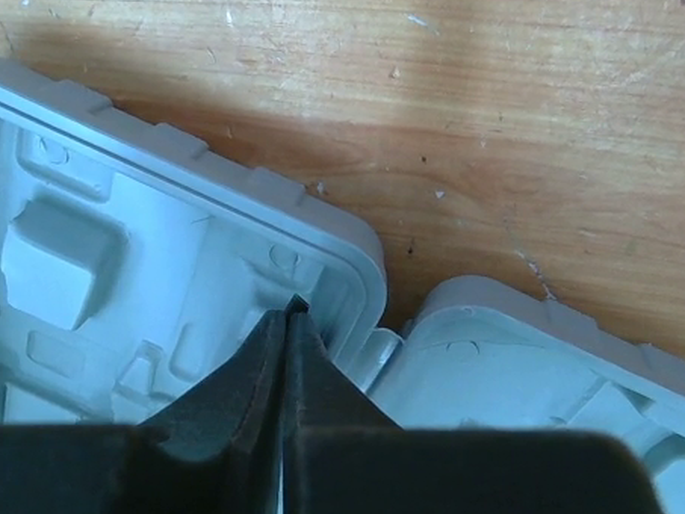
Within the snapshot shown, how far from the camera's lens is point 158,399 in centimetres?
18.8

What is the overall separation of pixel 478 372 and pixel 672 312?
1.95 inches

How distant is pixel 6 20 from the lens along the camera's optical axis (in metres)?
0.141

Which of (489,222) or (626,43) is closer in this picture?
(626,43)

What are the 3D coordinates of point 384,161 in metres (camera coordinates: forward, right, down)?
(0.142, 0.010, -0.023)

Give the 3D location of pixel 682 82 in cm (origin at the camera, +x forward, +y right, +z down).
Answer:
(12.1, 6.9, -3.5)

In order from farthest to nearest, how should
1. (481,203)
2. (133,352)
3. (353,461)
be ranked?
(133,352) → (481,203) → (353,461)

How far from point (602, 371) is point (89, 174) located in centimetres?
13.8

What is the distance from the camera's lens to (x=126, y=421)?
0.195m

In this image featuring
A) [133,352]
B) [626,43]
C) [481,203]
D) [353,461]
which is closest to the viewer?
[353,461]

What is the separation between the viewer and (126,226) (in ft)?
0.522

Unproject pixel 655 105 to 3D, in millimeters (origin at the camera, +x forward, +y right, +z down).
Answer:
(125, 65, -32)

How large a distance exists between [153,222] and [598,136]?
11.1 cm

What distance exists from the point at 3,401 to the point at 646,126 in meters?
0.210

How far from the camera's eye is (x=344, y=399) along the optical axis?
3.57 inches

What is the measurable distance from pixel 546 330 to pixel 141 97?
11.3 cm

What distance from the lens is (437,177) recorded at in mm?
142

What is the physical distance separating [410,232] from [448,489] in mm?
121

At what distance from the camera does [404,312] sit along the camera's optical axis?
16.4cm

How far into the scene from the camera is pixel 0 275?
0.175 m

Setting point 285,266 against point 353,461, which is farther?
point 285,266

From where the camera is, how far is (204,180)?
0.130m

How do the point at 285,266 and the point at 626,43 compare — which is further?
the point at 285,266
